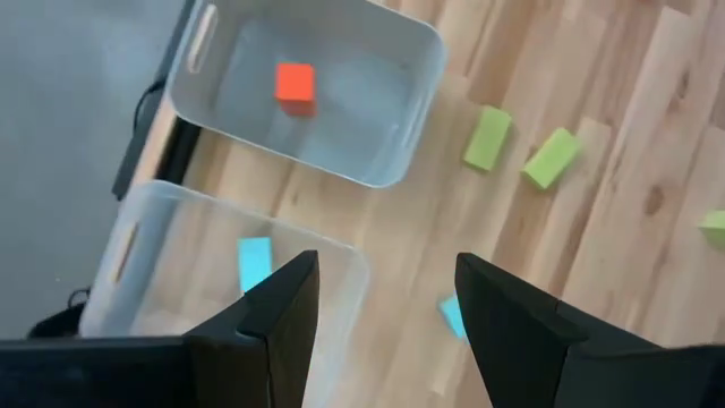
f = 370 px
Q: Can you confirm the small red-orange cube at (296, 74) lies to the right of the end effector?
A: no
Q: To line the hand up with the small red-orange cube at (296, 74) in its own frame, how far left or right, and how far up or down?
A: Move the gripper 6.7 cm left and 5.6 cm up.
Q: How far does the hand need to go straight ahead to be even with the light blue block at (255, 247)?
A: 20.8 cm forward.
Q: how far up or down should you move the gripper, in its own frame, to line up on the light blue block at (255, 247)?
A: The gripper's vertical error to the light blue block at (255, 247), expressed in its own frame, is 9.5 cm down.
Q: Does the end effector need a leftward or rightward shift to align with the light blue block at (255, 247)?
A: The light blue block at (255, 247)? left.
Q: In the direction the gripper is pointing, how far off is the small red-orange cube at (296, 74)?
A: 22.0 cm or so.
